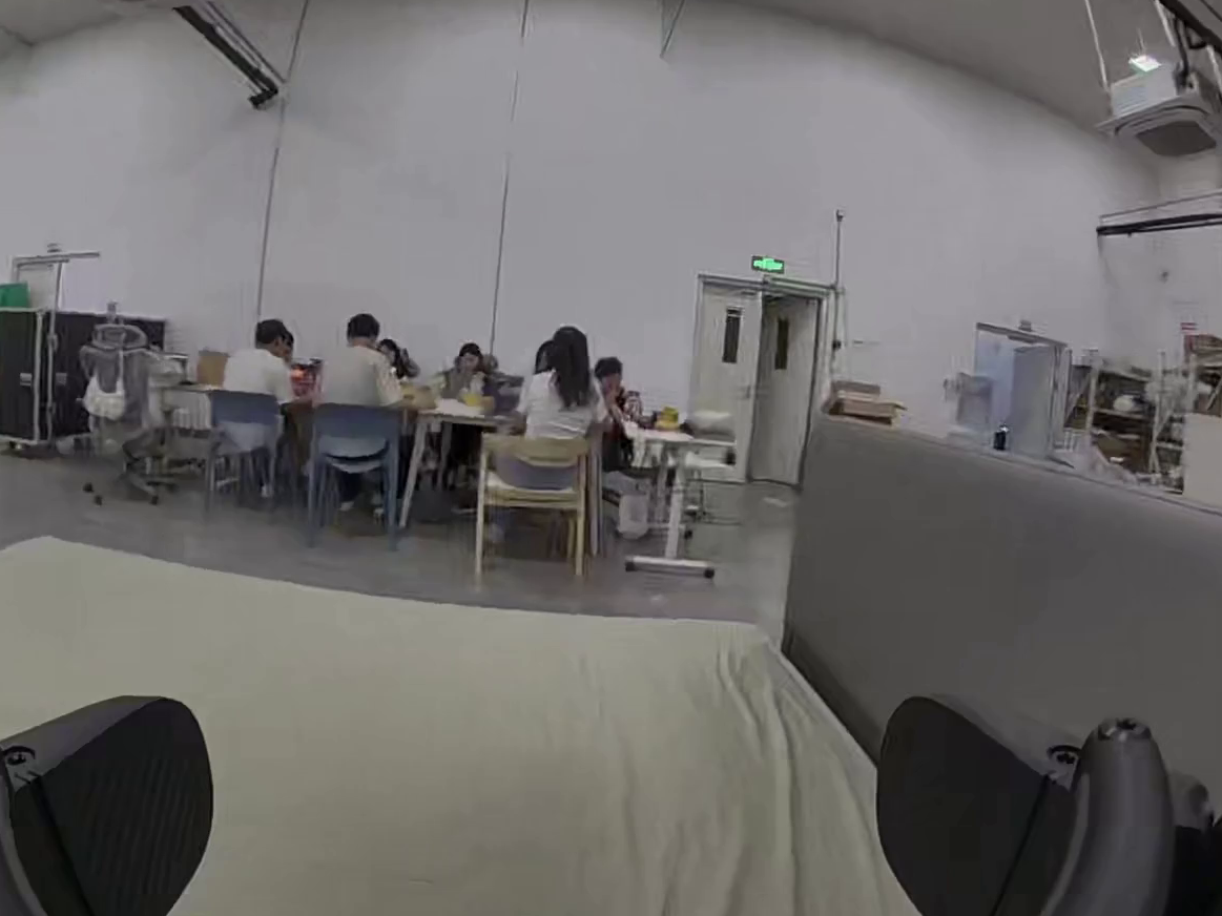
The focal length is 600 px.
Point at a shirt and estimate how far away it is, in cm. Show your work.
Pixel: (546, 415)
Endpoints: (520, 399), (596, 418)
Size in pixels = √((596 - 520)² + (418 - 399)²) = 78 px
Physical size ≈ 38.9 cm
Depth = focal length × physical size / size in pixels = 600 × 38.9 / 78 = 299.2 cm
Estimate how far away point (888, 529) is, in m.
0.862
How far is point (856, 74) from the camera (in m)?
5.725
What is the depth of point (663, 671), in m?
1.096
